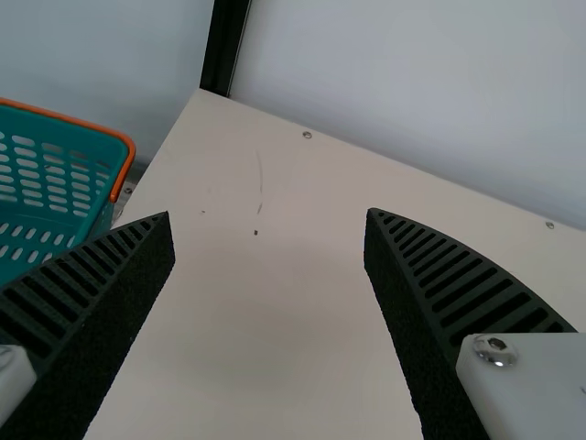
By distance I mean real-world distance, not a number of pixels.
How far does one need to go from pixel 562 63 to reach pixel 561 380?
0.588 m

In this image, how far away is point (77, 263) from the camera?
97 millimetres

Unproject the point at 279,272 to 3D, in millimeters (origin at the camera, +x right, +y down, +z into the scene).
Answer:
(-13, 57, 353)

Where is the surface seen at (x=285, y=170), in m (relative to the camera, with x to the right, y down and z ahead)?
(-0.010, -0.056, 0.453)

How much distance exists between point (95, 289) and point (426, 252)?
0.090 meters

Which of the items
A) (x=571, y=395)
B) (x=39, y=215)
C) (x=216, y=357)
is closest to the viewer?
(x=571, y=395)

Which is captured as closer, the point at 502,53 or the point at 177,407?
the point at 177,407

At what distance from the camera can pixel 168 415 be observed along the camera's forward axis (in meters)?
0.245

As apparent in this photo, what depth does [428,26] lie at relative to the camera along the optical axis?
1.514 feet

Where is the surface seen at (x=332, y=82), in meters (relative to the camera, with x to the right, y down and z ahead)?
(0.058, -0.194, 0.523)

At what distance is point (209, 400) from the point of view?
10.27 inches

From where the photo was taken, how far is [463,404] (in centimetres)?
6.6

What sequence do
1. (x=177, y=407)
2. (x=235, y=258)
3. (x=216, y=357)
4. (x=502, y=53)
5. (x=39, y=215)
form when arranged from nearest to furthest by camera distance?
(x=177, y=407) < (x=216, y=357) < (x=235, y=258) < (x=502, y=53) < (x=39, y=215)

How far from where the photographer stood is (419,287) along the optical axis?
0.299 feet

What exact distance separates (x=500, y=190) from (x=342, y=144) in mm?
340

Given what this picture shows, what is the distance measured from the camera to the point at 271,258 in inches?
14.16

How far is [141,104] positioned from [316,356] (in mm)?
480

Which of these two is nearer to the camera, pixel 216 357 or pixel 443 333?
pixel 443 333

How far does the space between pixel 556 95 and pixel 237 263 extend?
52.7cm

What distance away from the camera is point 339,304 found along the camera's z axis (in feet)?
1.163

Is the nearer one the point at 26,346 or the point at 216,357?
the point at 26,346

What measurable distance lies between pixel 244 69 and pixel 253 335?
37.9cm

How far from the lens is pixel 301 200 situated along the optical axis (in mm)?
430
